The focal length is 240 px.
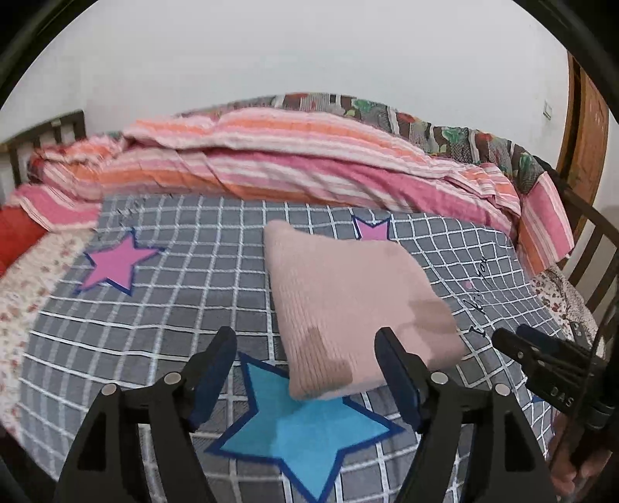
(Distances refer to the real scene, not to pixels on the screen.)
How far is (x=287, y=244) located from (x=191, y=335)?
0.177 meters

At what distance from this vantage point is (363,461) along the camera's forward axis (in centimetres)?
15.4

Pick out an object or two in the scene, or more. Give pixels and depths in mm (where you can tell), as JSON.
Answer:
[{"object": "grey checked bedsheet", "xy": [155, 310], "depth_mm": 255}, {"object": "pink knitted garment", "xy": [355, 306], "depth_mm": 241}, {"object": "dark wooden bed rail", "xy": [595, 236]}]

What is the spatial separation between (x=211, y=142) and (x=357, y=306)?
412mm

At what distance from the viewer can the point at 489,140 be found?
47.0 centimetres

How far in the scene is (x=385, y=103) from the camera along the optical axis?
0.532m

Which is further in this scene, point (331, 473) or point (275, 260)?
point (275, 260)

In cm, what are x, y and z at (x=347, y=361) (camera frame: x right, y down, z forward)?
(3.5, 7.8, 18.8)

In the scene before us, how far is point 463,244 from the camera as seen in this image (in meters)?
0.445

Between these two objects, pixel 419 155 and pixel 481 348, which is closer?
pixel 481 348

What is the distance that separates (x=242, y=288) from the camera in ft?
1.035

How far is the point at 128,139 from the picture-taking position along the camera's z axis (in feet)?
1.293

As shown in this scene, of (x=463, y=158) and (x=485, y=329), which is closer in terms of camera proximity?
(x=485, y=329)

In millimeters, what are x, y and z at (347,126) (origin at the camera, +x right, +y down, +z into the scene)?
(90, -313, 452)

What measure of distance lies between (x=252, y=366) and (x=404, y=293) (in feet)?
0.620

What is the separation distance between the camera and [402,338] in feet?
0.688

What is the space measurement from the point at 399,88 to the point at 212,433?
827mm

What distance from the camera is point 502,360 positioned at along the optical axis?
9.03 inches
